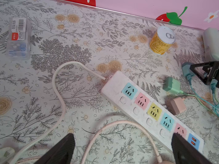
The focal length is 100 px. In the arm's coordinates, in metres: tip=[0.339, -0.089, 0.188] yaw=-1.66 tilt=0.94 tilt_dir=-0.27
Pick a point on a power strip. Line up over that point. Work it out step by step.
Power strip: pixel (150, 109)
Going straight down, the gripper lands at: (105, 136)
Gap right in the image ≈ 0.111 m
Gap up in the image ≈ 0.059 m
Image right, in the arm's axes = (cos(yaw), sin(yaw)) = (cos(-1.66), sin(-1.66)) = (-0.089, -0.996)
Image up, in the arm's axes = (-sin(yaw), cos(yaw)) = (0.996, -0.089)
Move = gap right × image right + gap up × image up = 0.111 × (-0.089, -0.996) + 0.059 × (0.996, -0.089) = (0.049, -0.116) m
Goal = tip + move = (0.339, -0.089) + (0.049, -0.116) = (0.388, -0.205) m
Distance to move = √(0.049² + (-0.116)²) = 0.126 m
Already lined up (within 0.02 m)? 0.126 ≥ 0.02, so no
